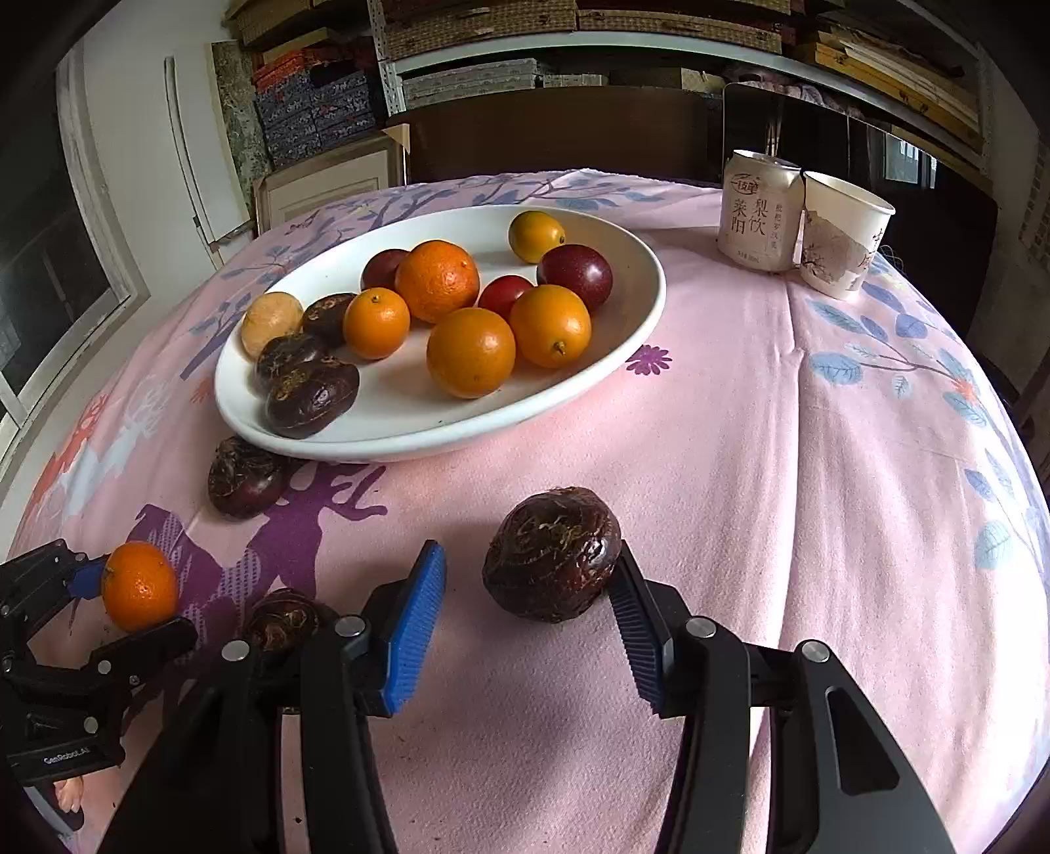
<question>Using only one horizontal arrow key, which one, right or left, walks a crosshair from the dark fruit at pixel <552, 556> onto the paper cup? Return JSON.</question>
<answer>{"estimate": "right"}</answer>
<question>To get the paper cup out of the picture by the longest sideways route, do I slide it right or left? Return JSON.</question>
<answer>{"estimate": "left"}</answer>
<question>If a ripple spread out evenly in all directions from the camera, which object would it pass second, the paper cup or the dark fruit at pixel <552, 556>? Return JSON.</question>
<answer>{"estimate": "the paper cup"}</answer>
